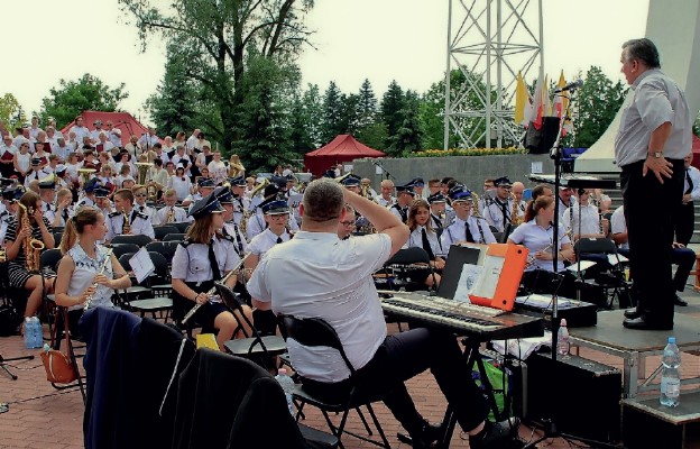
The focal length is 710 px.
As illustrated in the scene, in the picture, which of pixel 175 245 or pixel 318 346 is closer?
pixel 318 346

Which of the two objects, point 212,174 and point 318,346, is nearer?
point 318,346

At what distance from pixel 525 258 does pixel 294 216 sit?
8.82m

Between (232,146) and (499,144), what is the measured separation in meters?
16.3

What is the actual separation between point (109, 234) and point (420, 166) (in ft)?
39.8

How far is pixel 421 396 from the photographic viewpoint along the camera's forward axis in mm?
6227

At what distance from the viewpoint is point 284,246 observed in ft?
13.5

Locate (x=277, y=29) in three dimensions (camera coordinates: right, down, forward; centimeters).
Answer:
(-350, -942, 3428)

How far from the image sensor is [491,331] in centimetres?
392

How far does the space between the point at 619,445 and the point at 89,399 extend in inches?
142

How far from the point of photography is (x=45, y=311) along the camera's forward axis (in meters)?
9.16

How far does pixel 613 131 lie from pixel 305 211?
19.0 m

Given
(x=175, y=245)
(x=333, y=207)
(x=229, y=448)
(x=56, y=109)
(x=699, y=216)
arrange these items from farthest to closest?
1. (x=56, y=109)
2. (x=699, y=216)
3. (x=175, y=245)
4. (x=333, y=207)
5. (x=229, y=448)

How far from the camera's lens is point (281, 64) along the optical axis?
112 ft

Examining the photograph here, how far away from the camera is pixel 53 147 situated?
20.7m

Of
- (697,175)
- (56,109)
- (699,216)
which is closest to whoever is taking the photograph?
(697,175)

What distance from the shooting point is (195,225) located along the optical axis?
6.96 metres

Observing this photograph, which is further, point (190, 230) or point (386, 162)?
point (386, 162)

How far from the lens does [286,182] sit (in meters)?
17.2

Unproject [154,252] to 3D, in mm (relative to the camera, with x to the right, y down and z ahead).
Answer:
(-2569, 361, 9297)

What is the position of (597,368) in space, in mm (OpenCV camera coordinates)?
(1797, 1047, 5148)

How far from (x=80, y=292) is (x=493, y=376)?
152 inches

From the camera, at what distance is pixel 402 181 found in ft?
72.8
